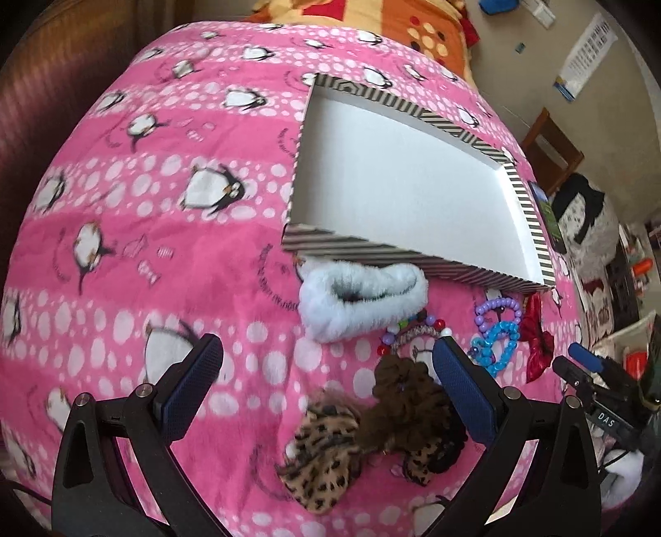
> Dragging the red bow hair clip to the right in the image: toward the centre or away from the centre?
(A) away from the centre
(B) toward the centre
A
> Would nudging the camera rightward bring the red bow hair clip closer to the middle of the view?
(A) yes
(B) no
A
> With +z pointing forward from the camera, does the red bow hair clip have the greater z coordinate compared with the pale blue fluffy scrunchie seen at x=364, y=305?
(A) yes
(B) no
A
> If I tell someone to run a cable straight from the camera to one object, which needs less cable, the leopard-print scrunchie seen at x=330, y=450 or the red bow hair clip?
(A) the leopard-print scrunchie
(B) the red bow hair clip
A
